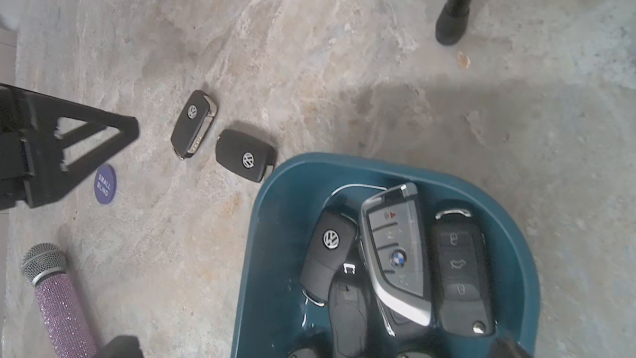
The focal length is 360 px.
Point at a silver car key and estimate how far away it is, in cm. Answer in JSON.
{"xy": [393, 251], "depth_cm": 22.3}
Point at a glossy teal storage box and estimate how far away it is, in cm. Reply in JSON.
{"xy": [280, 322], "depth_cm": 27.6}
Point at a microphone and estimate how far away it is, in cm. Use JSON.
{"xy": [44, 264], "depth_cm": 49.0}
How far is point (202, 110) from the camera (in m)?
0.359
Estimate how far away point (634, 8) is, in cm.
19.2
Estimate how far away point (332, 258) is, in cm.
26.2
